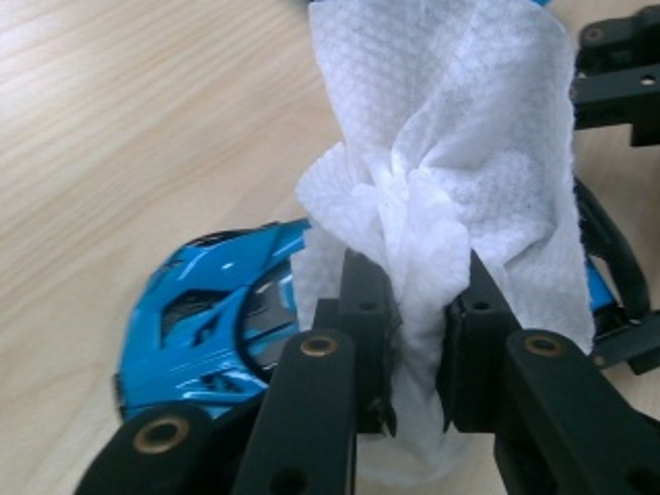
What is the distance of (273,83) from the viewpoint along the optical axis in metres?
0.196

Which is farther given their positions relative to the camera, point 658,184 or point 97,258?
point 658,184

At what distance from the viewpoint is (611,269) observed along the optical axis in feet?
0.432

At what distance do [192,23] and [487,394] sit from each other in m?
0.205

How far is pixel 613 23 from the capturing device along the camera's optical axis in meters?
0.146

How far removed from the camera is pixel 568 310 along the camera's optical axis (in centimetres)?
8.9

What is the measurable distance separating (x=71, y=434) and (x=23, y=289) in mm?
47

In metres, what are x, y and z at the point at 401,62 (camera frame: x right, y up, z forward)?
(0.016, 0.042, 0.100)

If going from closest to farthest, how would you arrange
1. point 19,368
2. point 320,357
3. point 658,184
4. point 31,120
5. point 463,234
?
1. point 320,357
2. point 463,234
3. point 19,368
4. point 31,120
5. point 658,184

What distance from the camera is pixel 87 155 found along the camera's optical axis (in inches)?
6.55

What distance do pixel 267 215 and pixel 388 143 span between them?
0.221 ft

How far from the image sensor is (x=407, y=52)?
99 mm

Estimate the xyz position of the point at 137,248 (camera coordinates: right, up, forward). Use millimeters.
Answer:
(-63, 0, 151)

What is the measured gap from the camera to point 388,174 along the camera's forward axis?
10.2 cm

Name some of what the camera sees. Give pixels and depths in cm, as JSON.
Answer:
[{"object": "bunched white wipe", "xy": [442, 186], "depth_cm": 10.0}, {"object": "car", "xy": [205, 318], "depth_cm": 11.9}]

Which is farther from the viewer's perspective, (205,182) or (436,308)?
(205,182)

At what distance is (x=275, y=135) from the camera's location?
0.597 feet

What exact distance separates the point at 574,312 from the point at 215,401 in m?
0.084
